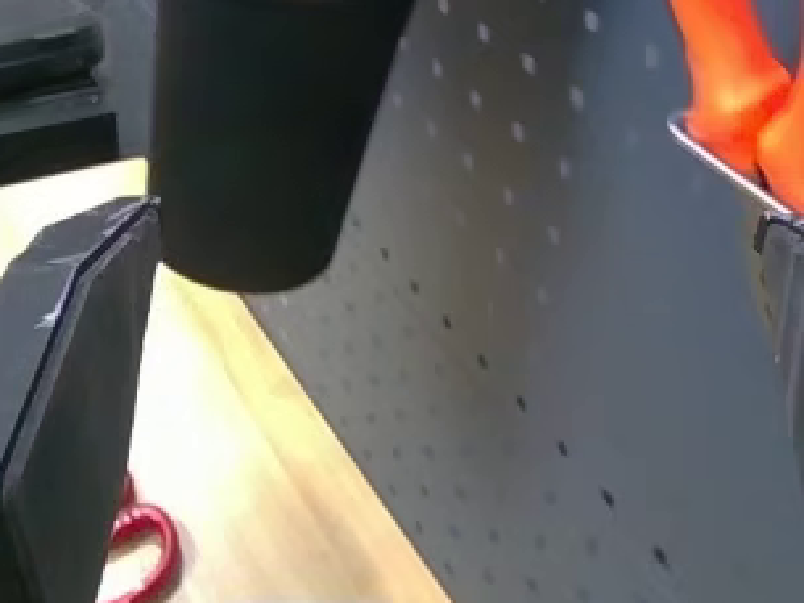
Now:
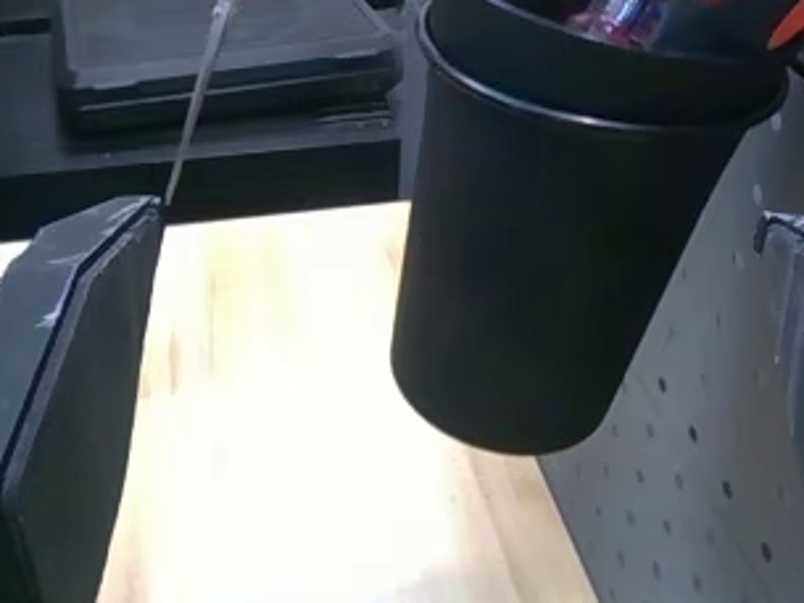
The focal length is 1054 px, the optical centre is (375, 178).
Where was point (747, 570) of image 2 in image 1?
[468, 379]
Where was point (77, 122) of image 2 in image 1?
out of view
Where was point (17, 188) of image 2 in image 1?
out of view
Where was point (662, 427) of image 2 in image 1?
[388, 288]
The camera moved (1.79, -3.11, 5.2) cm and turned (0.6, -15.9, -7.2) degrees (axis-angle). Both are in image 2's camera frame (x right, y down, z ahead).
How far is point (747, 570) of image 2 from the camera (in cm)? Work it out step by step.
Match in image 1: (468, 379)
Lens distortion: small
Corrected for the turn = (468, 379) rotated by (-0.6, 15.9, 7.2) degrees = (749, 433)
Shift in y = 433 - 570 = -137 px
Pixels from centre = 433 - 178 = 255 px
Depth = (focal length * move down - pixels from centre * move ahead) / shift = (1054 * (-3.11) - 255 * 5.2) / (-137) = (-3277.94 - 1326) / (-137) = -4603.94 / (-137) = 33.6 cm
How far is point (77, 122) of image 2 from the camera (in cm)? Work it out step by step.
Match in image 1: out of view, so can't triangulate
Depth ~ 96.6 cm
